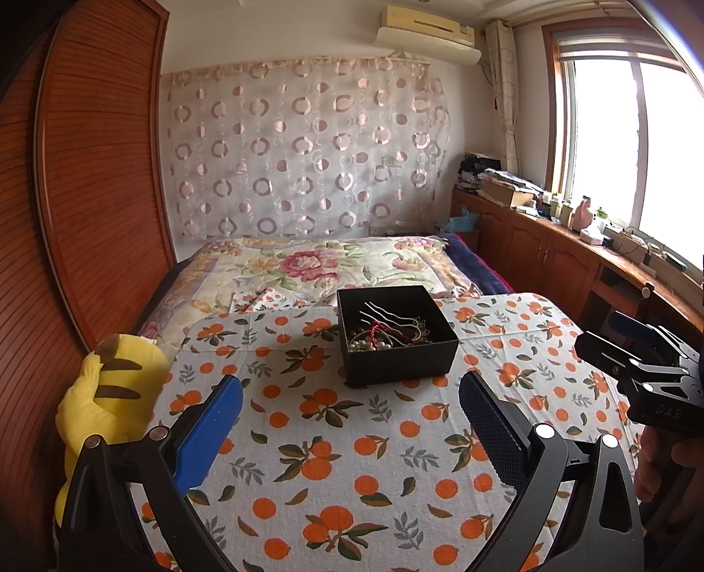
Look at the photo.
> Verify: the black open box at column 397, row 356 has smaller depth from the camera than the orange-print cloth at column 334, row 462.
nope
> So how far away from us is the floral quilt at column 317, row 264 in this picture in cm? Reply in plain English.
The camera sees the floral quilt at column 317, row 264 at a depth of 121.6 cm.
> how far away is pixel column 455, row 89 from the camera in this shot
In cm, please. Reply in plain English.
Pixel column 455, row 89 appears at a camera distance of 166.5 cm.
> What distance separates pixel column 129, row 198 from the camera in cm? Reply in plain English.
From the lens, pixel column 129, row 198 is about 71.9 cm away.
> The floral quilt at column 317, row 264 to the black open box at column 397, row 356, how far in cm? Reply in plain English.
The floral quilt at column 317, row 264 and the black open box at column 397, row 356 sit about 98.2 cm from each other.
